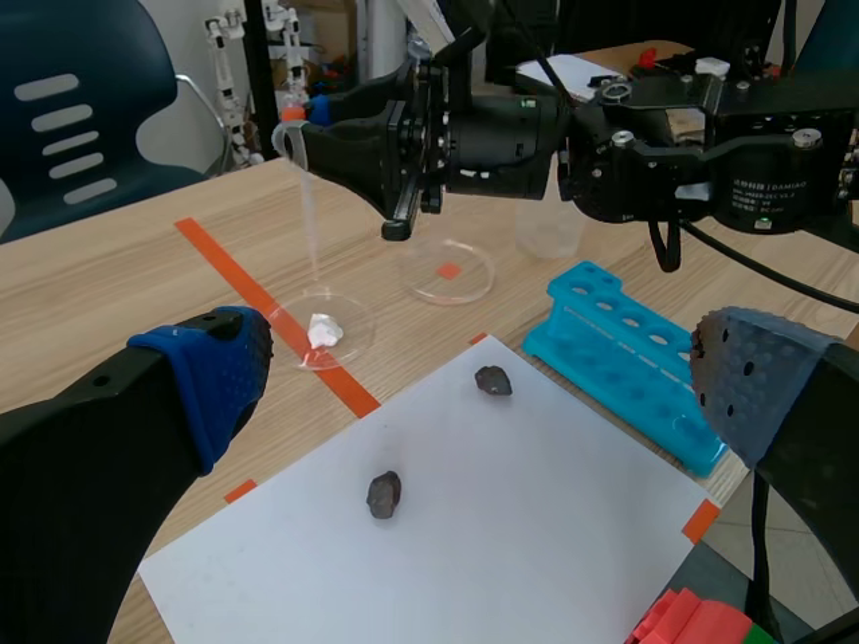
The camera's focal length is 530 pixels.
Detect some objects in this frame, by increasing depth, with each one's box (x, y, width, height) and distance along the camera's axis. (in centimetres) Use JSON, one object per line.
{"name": "dark gray rock", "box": [366, 471, 35, 48], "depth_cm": 32.1}
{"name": "white paper sheet", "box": [141, 338, 565, 306], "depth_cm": 34.0}
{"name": "dark gray rock", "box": [475, 366, 38, 30], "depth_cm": 39.8}
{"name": "white cotton piece", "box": [307, 314, 37, 35], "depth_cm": 43.0}
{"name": "clear petri dish", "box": [283, 287, 91, 83], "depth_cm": 45.5}
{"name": "clear petri dish", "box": [399, 237, 96, 69], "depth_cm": 51.1}
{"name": "clear plastic cup", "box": [515, 156, 70, 103], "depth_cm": 51.6}
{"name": "dark blue chair", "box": [0, 0, 230, 243], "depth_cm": 96.7}

